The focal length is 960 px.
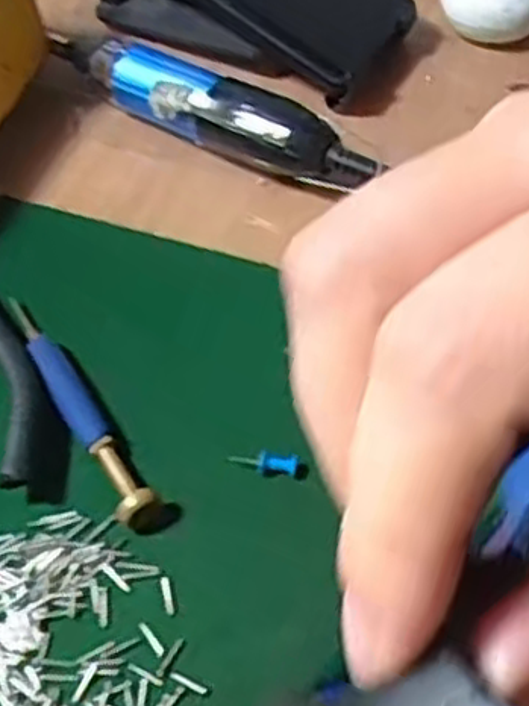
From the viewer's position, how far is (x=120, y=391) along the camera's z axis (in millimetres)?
356

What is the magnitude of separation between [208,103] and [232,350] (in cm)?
11.8

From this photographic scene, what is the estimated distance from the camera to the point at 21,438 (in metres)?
0.330

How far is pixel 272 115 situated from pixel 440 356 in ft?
1.041

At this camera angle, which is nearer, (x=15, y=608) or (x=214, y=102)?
(x=15, y=608)

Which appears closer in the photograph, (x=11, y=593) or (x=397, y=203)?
(x=397, y=203)

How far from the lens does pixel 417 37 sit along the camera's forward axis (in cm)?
45.6

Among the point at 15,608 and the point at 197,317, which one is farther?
the point at 197,317

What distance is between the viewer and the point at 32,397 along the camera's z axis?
0.345 meters

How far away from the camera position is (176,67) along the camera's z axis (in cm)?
42.5

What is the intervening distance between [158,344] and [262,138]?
0.102 m

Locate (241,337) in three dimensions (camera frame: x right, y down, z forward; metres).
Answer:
(-0.008, -0.006, 0.348)

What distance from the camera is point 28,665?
11.91 inches

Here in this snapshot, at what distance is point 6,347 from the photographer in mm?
359

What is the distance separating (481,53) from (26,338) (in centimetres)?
26.1

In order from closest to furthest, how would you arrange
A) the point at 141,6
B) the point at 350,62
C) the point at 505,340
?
1. the point at 505,340
2. the point at 350,62
3. the point at 141,6

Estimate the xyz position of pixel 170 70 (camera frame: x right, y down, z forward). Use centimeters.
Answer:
(-4.2, -12.6, 42.4)

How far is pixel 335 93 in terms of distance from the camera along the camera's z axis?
436mm

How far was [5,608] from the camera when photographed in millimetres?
313

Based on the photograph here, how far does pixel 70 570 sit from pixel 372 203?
23.3 centimetres

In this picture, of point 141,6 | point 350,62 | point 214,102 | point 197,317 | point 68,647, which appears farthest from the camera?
point 141,6

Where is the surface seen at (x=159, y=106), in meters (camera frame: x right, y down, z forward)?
(-0.045, -0.106, 0.410)

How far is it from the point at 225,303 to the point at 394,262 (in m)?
0.248
